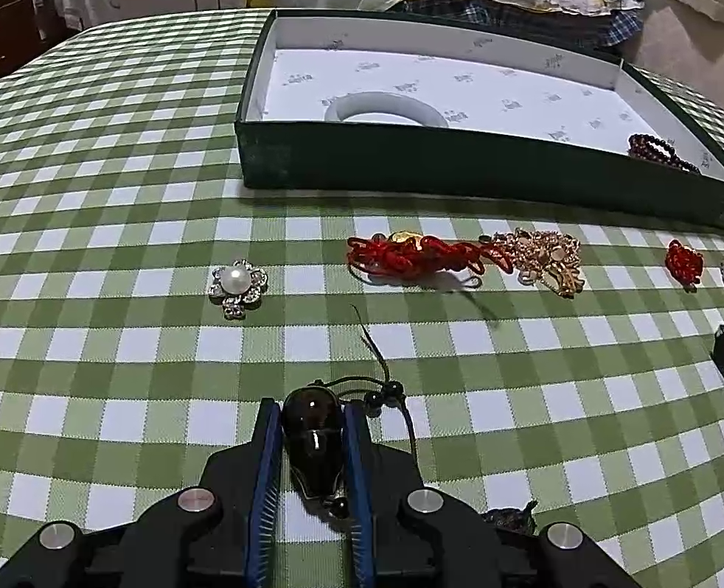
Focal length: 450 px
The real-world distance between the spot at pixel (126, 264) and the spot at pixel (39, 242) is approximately 5 centimeters.
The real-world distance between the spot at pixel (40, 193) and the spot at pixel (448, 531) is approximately 24 centimeters.
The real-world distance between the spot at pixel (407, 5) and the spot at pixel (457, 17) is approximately 16 centimeters.
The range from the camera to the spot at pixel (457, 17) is 64 centimeters.
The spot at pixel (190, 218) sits 18 centimeters from the camera.
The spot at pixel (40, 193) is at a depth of 19 centimeters.
